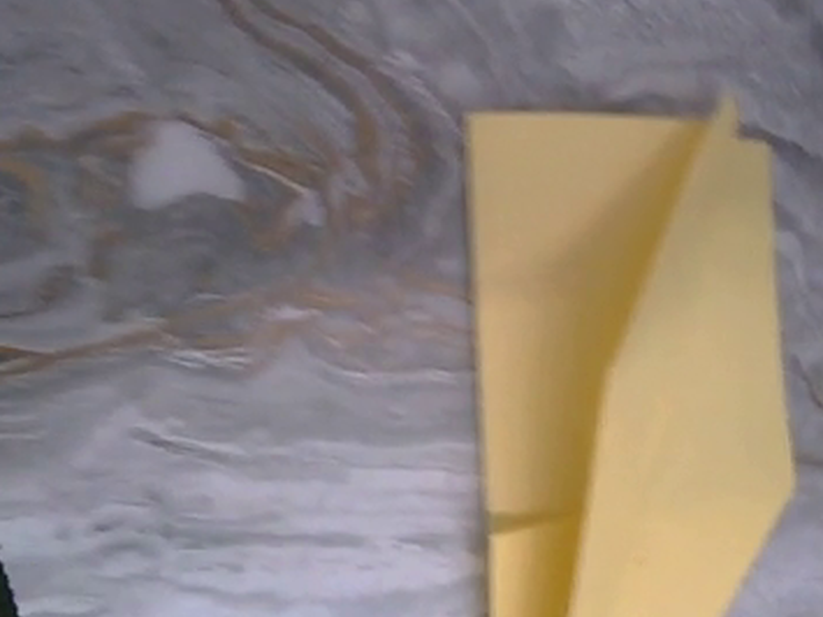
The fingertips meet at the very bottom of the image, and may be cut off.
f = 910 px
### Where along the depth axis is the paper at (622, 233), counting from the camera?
23.2 cm

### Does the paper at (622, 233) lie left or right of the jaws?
right

